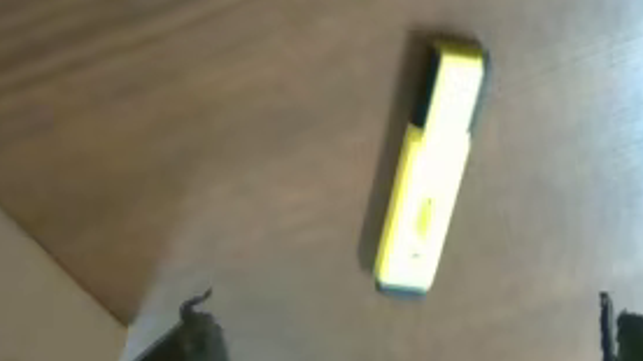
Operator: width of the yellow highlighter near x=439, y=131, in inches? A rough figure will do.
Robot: About 1 in.
